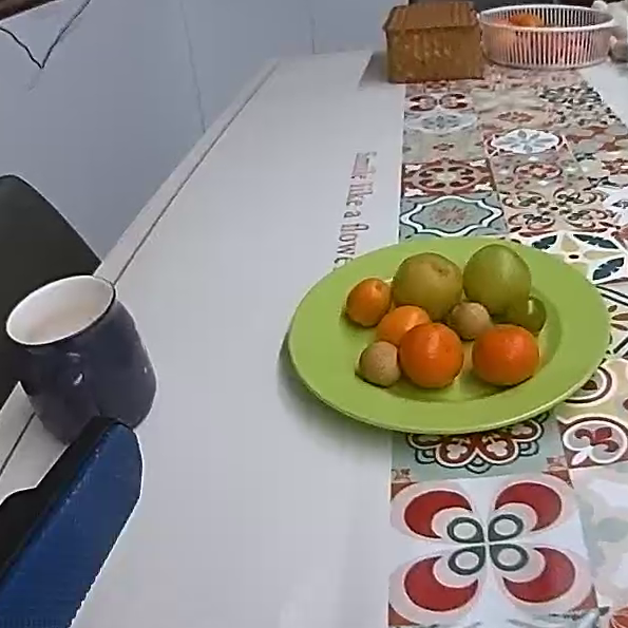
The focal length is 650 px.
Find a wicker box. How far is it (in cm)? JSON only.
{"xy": [434, 42], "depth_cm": 101.7}
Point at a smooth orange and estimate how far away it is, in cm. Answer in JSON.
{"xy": [427, 351], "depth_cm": 38.9}
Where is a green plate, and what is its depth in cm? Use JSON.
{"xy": [322, 342], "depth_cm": 43.7}
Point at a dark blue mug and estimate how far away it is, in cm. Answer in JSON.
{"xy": [82, 366], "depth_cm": 34.5}
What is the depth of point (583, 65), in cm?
107.6
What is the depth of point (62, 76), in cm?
127.8
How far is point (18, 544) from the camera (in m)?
0.07
